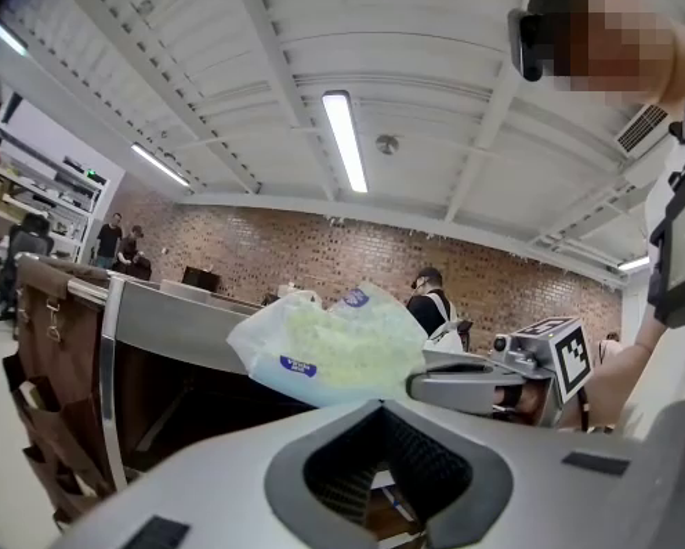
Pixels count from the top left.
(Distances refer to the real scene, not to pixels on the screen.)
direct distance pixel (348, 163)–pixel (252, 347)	2.01 m
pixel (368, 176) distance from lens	2.51 m
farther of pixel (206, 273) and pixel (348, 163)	pixel (206, 273)
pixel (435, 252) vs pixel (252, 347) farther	pixel (435, 252)
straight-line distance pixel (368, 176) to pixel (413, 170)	0.59 m
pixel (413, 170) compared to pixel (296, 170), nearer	pixel (413, 170)
